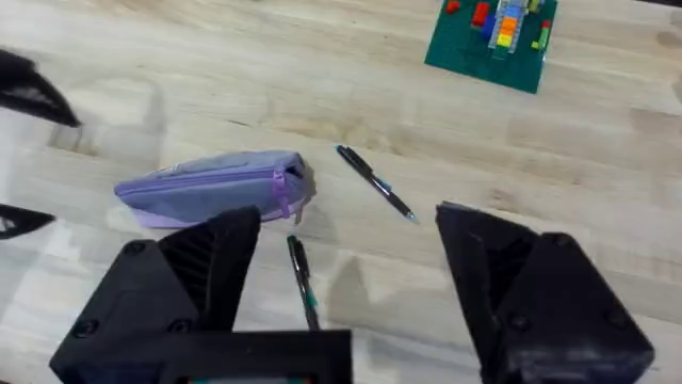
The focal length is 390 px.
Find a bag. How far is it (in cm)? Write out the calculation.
Pixel: (211, 186)
Edges: (119, 198), (309, 181)
Size in the image = sqrt((309 - 119)^2 + (198 - 181)^2) = 191 px
Real size: about 21.0 cm
Depth = focal length * real size / size in the image = 390 * 21.0 / 191 = 42.9 cm
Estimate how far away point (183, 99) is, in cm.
55.5
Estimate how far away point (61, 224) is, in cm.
51.1
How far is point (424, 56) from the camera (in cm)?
56.1
